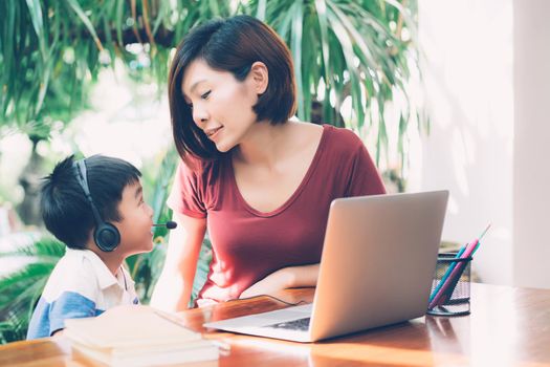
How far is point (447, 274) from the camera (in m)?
1.376
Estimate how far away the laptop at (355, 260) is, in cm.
119.8
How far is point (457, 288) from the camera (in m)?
1.377
